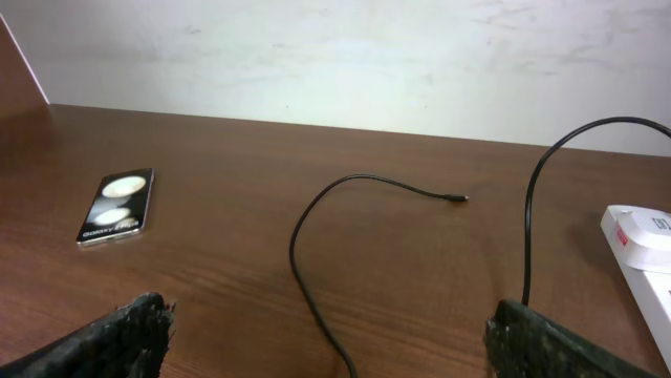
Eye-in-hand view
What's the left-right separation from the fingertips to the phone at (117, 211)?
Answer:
27.4 centimetres left or so.
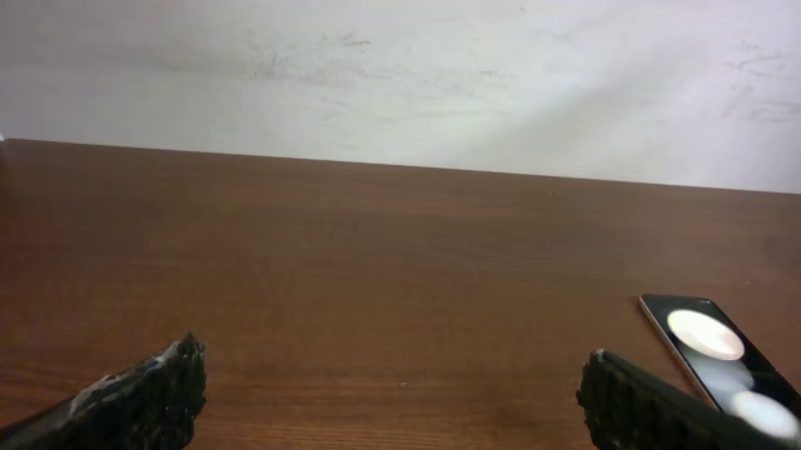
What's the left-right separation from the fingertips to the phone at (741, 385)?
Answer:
25.8 centimetres right or so.
